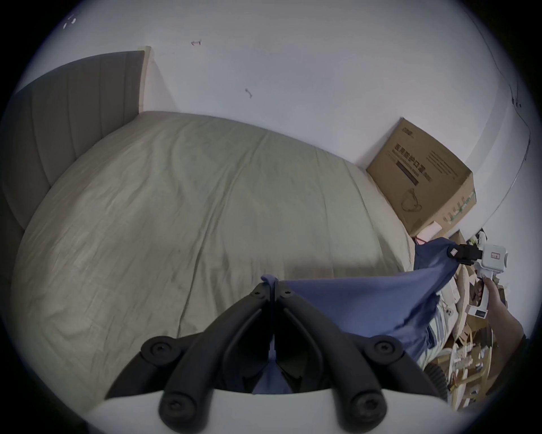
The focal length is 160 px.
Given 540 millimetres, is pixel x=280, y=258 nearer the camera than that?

yes

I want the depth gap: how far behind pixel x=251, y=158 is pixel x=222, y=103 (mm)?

I'd say 150 millimetres.

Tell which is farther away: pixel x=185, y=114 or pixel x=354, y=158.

The farther one is pixel x=354, y=158.

